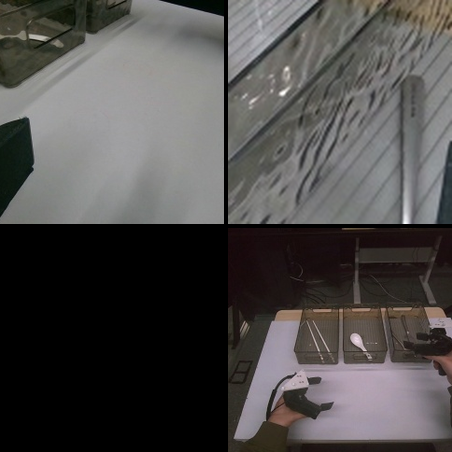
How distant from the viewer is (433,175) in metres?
0.252

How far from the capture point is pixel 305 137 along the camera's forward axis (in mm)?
209

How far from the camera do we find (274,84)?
0.718ft

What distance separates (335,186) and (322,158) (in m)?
0.018

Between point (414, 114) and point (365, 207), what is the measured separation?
70mm

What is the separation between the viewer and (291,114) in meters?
0.188

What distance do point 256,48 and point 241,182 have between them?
6.76 inches

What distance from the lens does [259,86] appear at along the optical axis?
20.7 cm

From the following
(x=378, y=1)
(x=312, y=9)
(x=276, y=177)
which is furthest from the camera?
(x=378, y=1)

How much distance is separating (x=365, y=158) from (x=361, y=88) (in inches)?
1.54

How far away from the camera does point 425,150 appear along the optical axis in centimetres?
26.4

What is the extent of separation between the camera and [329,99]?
0.216m

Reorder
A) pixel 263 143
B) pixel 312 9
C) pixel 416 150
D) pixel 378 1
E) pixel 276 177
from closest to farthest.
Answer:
pixel 263 143, pixel 276 177, pixel 312 9, pixel 416 150, pixel 378 1

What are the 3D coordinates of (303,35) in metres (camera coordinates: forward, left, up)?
(0.228, 0.018, 0.037)

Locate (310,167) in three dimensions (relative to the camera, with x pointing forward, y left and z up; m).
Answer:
(0.229, 0.015, -0.027)

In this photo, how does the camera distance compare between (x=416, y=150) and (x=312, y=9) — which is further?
(x=416, y=150)

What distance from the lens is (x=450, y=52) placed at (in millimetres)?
322

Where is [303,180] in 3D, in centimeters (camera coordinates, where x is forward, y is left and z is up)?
(22.8, 1.8, -3.4)

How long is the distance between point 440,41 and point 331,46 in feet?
0.322

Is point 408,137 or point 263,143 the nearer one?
point 263,143

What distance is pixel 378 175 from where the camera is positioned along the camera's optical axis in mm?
251

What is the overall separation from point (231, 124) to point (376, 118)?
0.104 m

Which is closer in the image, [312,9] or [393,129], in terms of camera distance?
[312,9]
